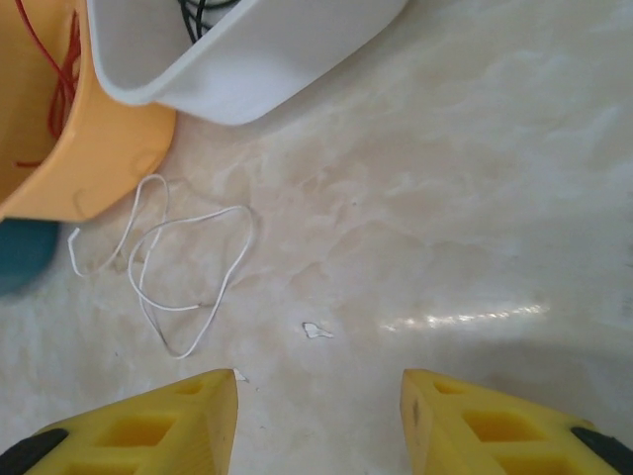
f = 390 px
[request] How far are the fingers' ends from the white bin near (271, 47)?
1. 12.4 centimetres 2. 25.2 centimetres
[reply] 1
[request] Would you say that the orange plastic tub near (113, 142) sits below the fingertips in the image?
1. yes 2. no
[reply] 2
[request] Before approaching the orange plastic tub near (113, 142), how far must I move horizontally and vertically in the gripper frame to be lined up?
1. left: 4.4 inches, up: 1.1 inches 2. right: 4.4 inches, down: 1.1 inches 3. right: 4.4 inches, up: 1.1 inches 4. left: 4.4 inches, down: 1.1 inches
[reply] 1
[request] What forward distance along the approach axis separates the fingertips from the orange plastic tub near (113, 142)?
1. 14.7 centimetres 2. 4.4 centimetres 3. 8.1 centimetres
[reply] 1
